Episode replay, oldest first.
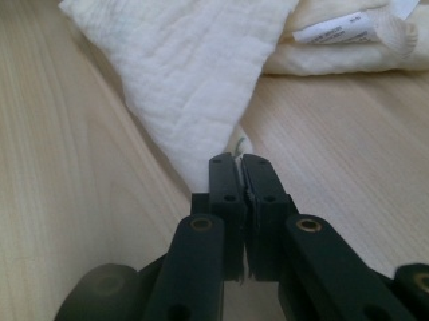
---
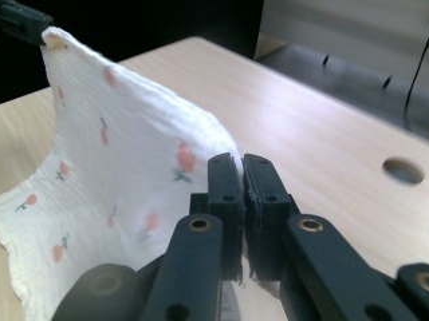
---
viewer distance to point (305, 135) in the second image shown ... 44.2 centimetres
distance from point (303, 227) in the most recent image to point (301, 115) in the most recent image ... 43.9 centimetres
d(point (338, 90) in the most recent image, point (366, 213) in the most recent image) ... 154.2 centimetres
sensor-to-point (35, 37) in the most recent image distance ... 26.4 centimetres
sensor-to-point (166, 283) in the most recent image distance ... 5.0 centimetres
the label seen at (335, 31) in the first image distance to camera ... 13.6 centimetres
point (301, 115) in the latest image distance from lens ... 47.9 centimetres
